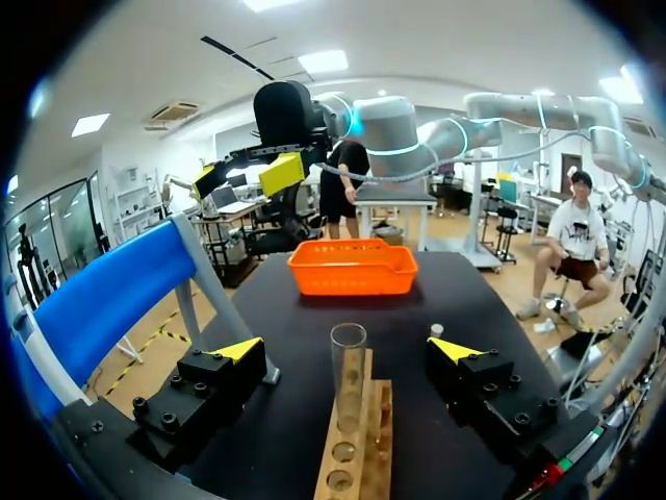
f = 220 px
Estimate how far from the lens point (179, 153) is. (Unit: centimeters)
381.4
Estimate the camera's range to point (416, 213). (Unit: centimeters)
428.6
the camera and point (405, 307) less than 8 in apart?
no
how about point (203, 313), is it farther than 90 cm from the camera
yes
